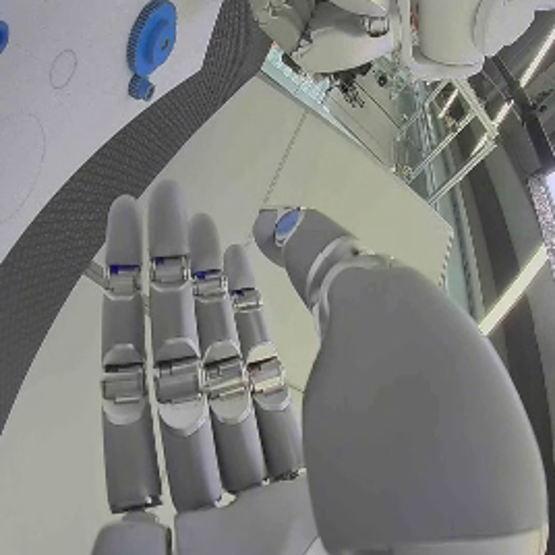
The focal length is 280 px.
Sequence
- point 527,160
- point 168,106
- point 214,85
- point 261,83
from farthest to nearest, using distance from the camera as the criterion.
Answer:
point 527,160
point 261,83
point 214,85
point 168,106

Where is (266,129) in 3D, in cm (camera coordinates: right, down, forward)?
(-6.9, -60.5, 138.0)

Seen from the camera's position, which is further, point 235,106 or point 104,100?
point 235,106

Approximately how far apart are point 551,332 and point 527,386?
401 millimetres

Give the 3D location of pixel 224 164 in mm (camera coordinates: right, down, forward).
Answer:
(-273, -457, 1390)

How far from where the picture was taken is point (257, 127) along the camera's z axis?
4.518 ft

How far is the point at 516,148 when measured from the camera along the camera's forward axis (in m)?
2.06

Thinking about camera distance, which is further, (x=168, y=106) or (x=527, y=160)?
(x=527, y=160)

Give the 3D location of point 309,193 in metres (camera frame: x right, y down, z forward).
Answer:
(0.158, -0.343, 1.409)

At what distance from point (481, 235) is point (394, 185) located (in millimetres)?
1790

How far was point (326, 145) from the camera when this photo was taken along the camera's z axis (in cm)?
137.6

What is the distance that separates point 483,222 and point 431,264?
5.303ft

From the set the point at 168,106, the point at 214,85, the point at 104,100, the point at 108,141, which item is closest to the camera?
the point at 104,100

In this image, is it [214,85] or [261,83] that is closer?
[214,85]

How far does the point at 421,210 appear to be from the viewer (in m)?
1.39

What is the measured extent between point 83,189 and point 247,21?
0.35 meters

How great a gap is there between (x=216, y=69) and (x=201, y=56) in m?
0.08

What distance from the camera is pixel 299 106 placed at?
135.1 centimetres

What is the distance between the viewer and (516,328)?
1.76m

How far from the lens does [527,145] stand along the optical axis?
193.4cm

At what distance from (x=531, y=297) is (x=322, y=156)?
6.468 ft

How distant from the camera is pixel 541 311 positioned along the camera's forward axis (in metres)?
1.58

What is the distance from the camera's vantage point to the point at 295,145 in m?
1.39
